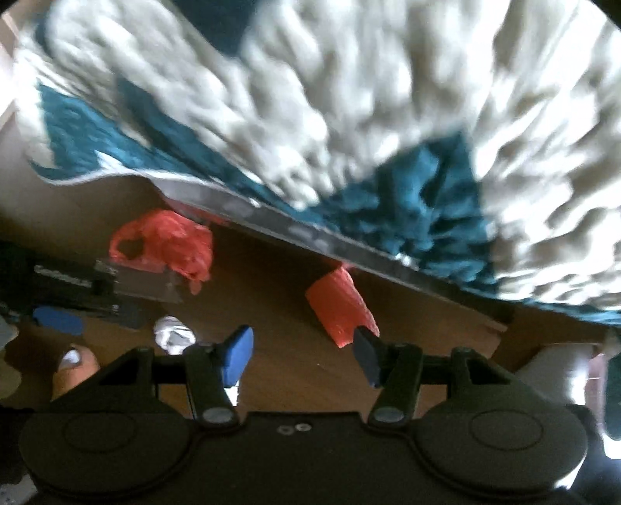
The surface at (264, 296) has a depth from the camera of 38.6 centimeters.
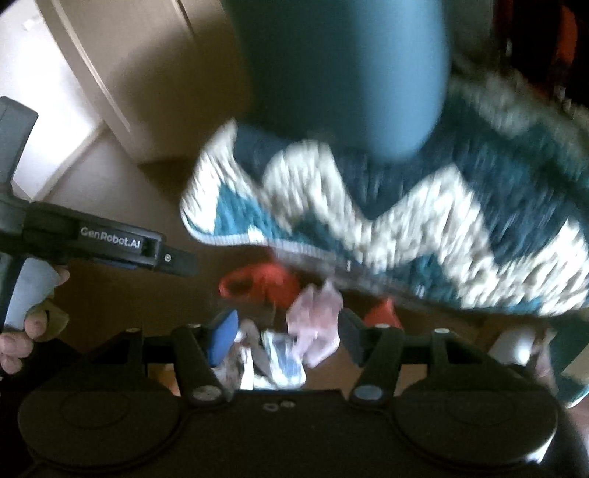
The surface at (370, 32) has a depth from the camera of 14.2 centimeters.
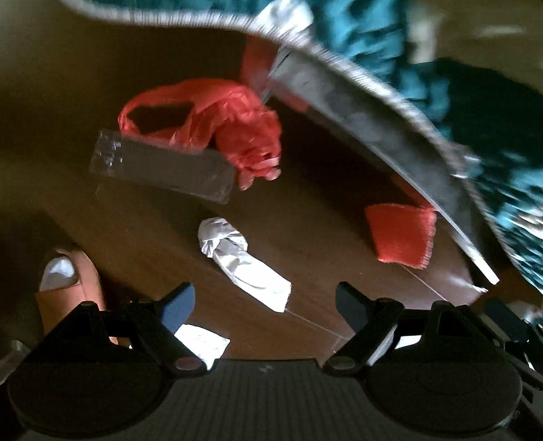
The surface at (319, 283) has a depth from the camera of 34.2 centimeters.
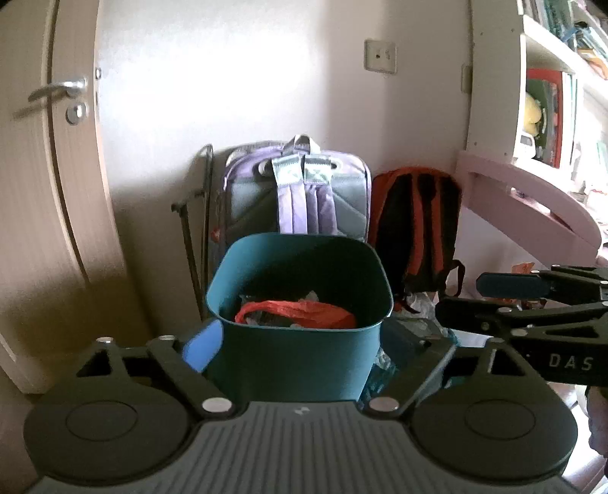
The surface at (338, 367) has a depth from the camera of 31.0 centimeters.
